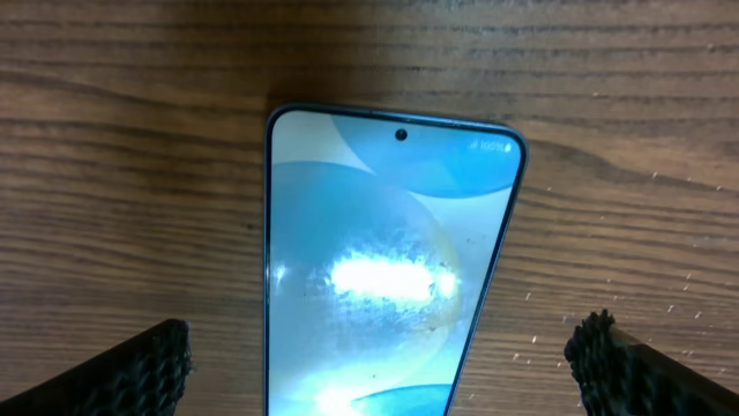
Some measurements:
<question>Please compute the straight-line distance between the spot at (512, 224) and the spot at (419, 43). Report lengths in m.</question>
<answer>0.066 metres</answer>
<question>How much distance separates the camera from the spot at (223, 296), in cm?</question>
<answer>13.6 centimetres</answer>
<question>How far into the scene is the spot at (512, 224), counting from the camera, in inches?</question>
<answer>5.0 inches</answer>
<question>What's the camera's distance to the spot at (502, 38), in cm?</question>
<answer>10.3 centimetres</answer>
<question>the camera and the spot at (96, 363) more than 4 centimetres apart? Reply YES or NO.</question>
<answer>YES</answer>
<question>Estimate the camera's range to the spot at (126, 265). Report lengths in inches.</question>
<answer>5.1 inches</answer>
